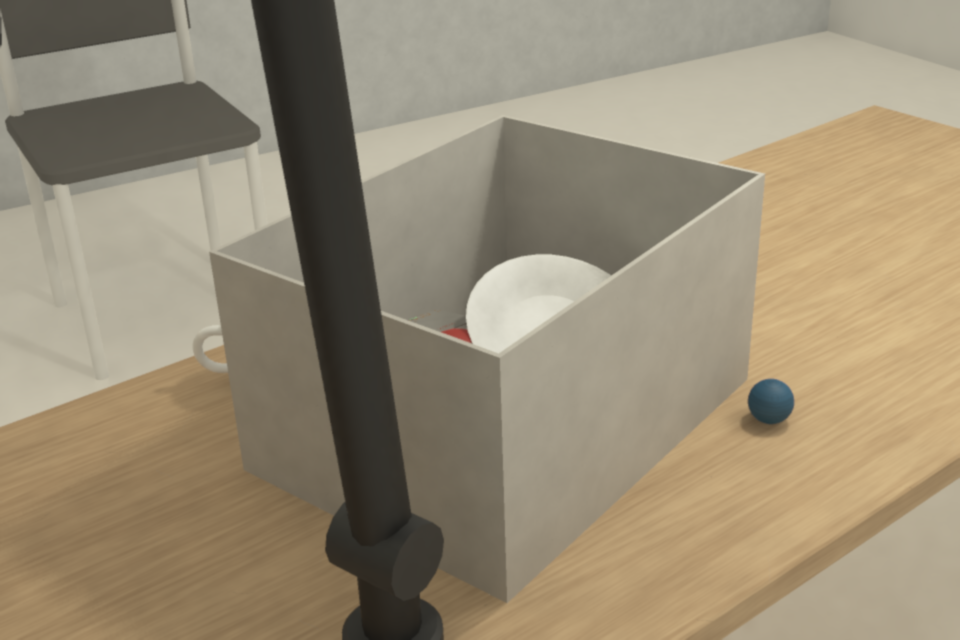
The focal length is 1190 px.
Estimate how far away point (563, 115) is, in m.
3.794
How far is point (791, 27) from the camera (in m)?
4.439
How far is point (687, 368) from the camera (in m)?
1.067
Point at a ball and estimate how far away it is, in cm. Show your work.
Location: (771, 401)
Endpoints: (748, 401), (794, 401)
Apparent span = 794 - 748 = 46 px
Physical span: about 4.1 cm
Depth = focal length * physical span / apparent span = 1190 * 4.1 / 46 = 106.1 cm
